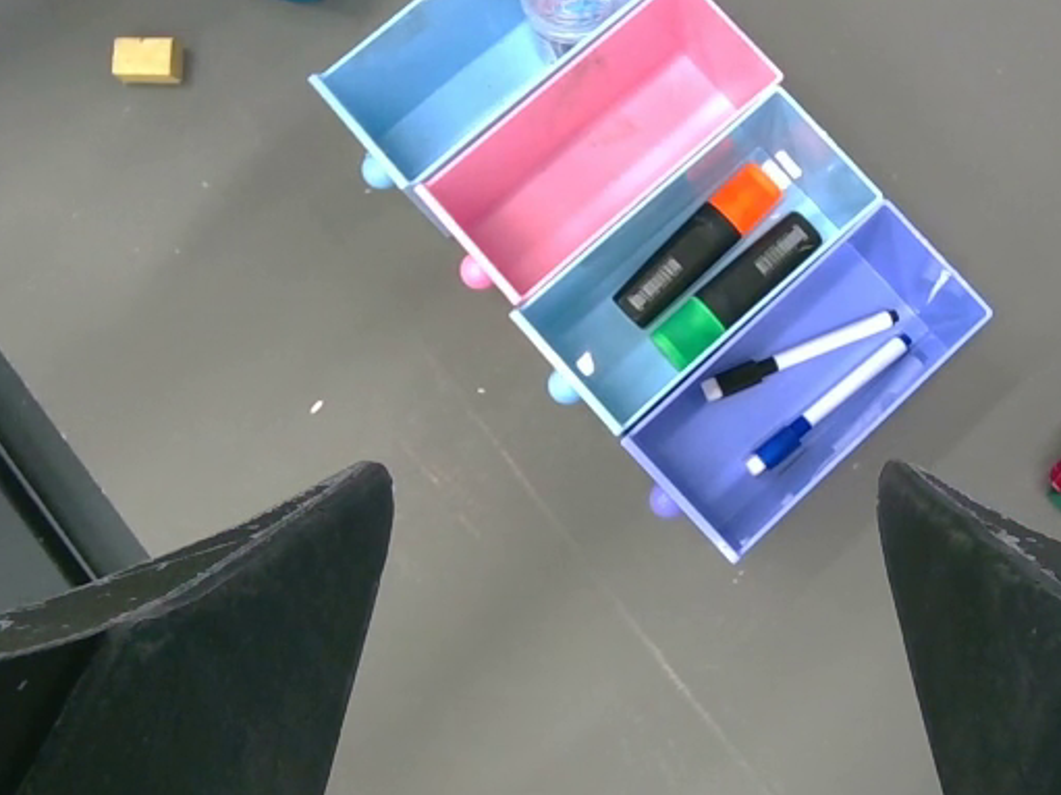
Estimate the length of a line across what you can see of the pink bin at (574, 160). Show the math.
Physical size ~ 17.9 cm
Opposite edges: (466, 247), (733, 26)
Size in pixels = sqrt((733 - 466)**2 + (247 - 26)**2) = 347 px
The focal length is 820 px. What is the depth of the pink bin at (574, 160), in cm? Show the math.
Distance from the camera = focal length * physical size / size in pixels = 820 * 17.9 / 347 = 42.3 cm
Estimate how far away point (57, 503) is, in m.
0.437
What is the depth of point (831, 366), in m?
0.438
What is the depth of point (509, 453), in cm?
43.7
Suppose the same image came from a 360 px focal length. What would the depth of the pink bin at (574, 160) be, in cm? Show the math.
Distance from the camera = focal length * physical size / size in pixels = 360 * 17.9 / 347 = 18.6 cm
